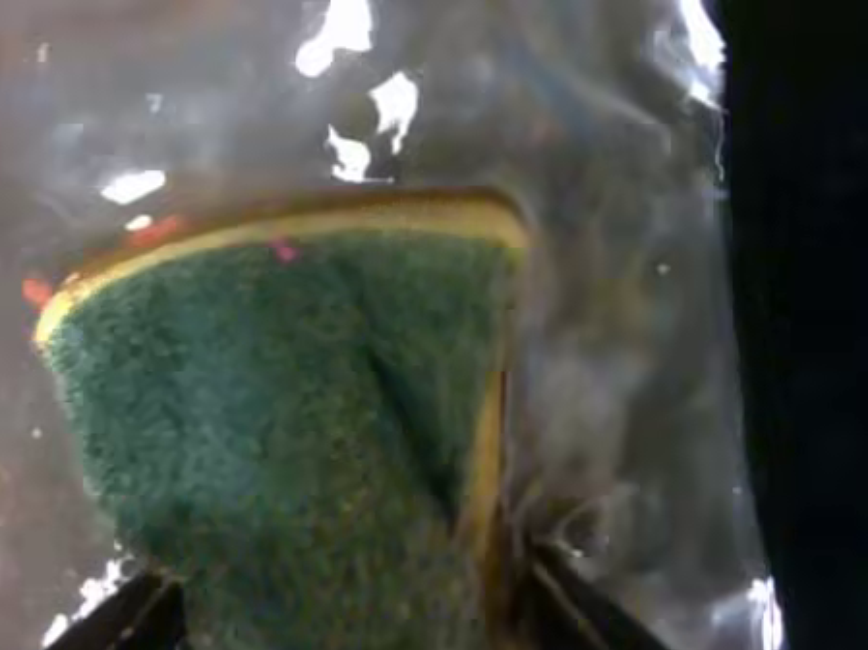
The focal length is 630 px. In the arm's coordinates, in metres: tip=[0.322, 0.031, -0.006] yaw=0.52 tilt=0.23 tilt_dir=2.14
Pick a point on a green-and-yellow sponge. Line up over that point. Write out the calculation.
Green-and-yellow sponge: pixel (302, 426)
Going straight down, the gripper lands at: (354, 576)
Gap right in the image ~ -0.006 m
Gap up in the image ~ 0.028 m
Image right, in the arm's axes = (cos(yaw), sin(yaw)) = (cos(0.52), sin(0.52)) = (0.868, 0.497)
Image up, in the arm's axes = (-sin(yaw), cos(yaw)) = (-0.497, 0.868)
Move = gap right * image right + gap up * image up = -0.006 * (0.868, 0.497) + 0.028 * (-0.497, 0.868) = (-0.019, 0.021) m
New position = tip + move = (0.322, 0.031) + (-0.019, 0.021) = (0.303, 0.052) m
Distance to move = sqrt((-0.019)**2 + 0.021**2) = 0.028 m
Lined up already (within 0.02 m)? 0.028 >= 0.02, so no
